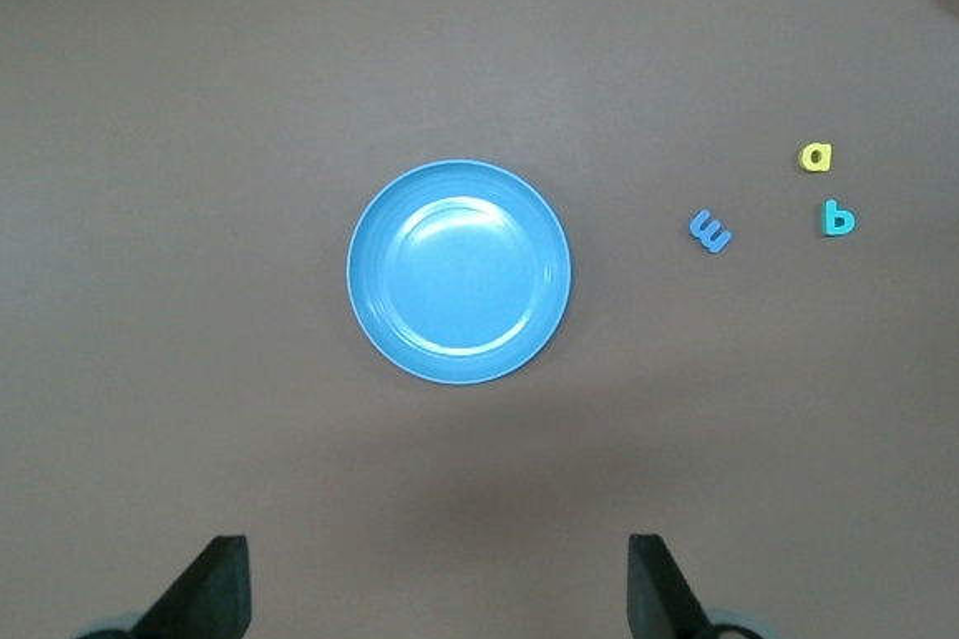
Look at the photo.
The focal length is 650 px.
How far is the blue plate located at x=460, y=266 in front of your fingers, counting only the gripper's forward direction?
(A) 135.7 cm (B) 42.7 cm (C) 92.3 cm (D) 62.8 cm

B

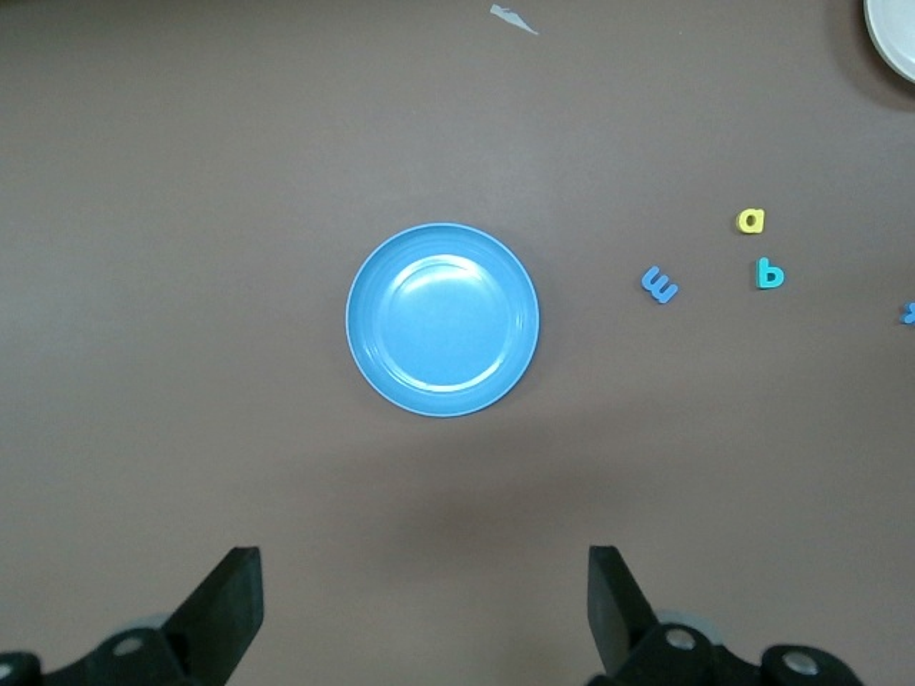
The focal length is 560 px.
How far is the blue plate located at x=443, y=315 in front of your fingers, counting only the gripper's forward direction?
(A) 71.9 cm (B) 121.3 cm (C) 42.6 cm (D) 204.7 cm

C

